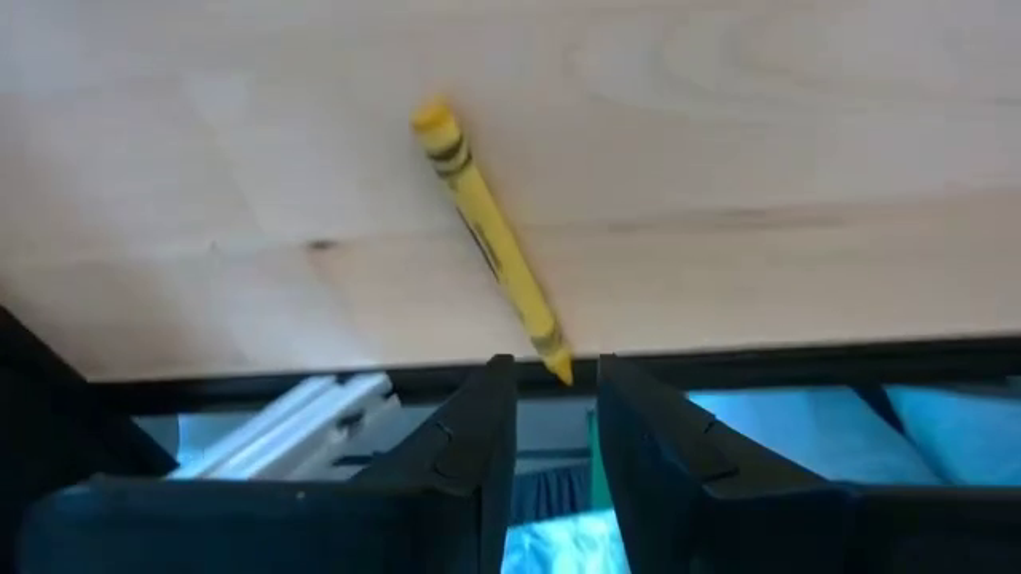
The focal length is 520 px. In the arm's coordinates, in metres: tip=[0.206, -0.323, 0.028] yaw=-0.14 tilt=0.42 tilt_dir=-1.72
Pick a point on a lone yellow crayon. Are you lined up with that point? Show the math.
Lone yellow crayon: at (485, 239)
Going straight down, the gripper lands at: (553, 274)
Error right in the image ≈ -0.016 m
Error up in the image ≈ 0.014 m
Image right, in the arm's axes = (cos(yaw), sin(yaw)) = (cos(-0.14), sin(-0.14)) = (0.990, -0.140)
Image up, in the arm's axes = (-sin(yaw), cos(yaw)) = (0.140, 0.990)
Move = error right × image right + error up × image up = -0.016 × (0.990, -0.140) + 0.014 × (0.140, 0.990) = (-0.014, 0.016) m
Target = tip + move = (0.206, -0.323) + (-0.014, 0.016) = (0.192, -0.307) m
Distance to move = √((-0.014)² + 0.016²) = 0.021 m
Lined up (within 0.02 m)? 0.021 ≥ 0.02, so no
